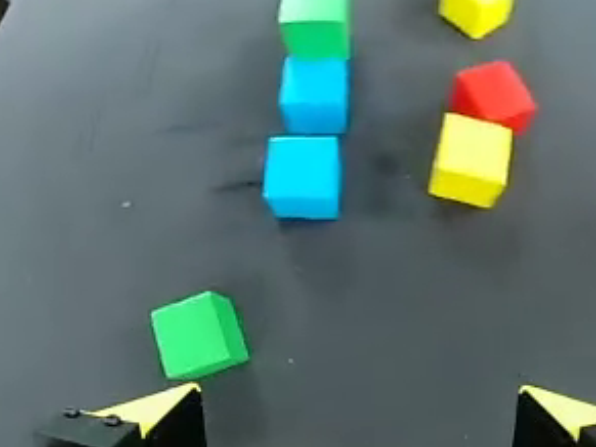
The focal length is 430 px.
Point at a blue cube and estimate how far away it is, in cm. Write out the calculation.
Location: (304, 165)
Edge pixels: (265, 177), (341, 177)
Apparent size = 341 - 265 = 76 px
Physical size ≈ 3.3 cm
Distance = focal length * physical size / apparent size = 430 * 3.3 / 76 = 18.7 cm
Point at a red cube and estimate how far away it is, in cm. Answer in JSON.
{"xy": [490, 91], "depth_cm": 19.5}
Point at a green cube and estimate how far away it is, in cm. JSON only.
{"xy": [199, 333], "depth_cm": 16.6}
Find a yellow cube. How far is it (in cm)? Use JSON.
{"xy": [476, 1], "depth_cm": 21.3}
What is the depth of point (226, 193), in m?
0.216
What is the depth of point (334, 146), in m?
0.188
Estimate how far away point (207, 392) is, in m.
0.187
